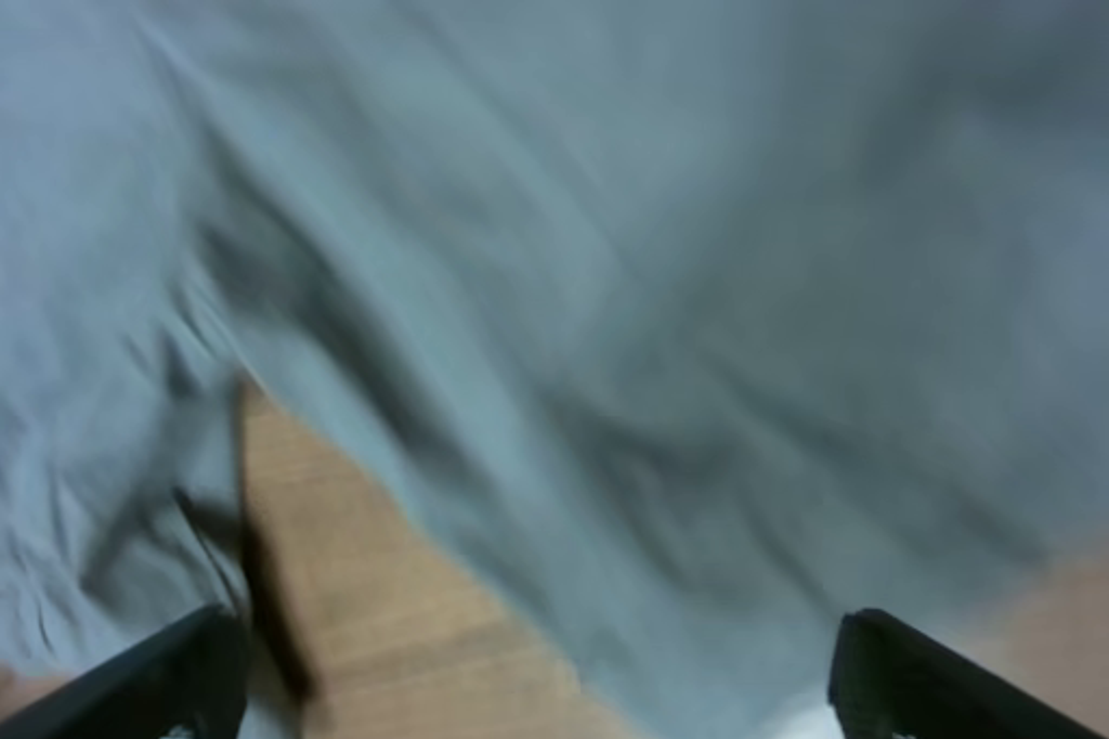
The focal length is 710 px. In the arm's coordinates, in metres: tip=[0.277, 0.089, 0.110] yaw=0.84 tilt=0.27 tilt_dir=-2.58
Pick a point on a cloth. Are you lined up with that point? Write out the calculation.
Cloth: at (735, 282)
Spot straight below the gripper: (648, 371)
Offset right in the picture ≈ 0.022 m
Offset up in the picture ≈ 0.026 m
Picture right, in the arm's axes = (cos(yaw), sin(yaw)) = (cos(0.84), sin(0.84)) = (0.667, 0.745)
Picture up, in the arm's axes = (-sin(yaw), cos(yaw)) = (-0.745, 0.667)
Move = offset right × picture right + offset up × picture up = 0.022 × (0.667, 0.745) + 0.026 × (-0.745, 0.667) = (-0.005, 0.034) m
New position = tip + move = (0.277, 0.089) + (-0.005, 0.034) = (0.272, 0.123) m
Distance to move = √((-0.005)² + 0.034²) = 0.034 m
Lined up (within 0.02 m)? 0.034 ≥ 0.02, so no
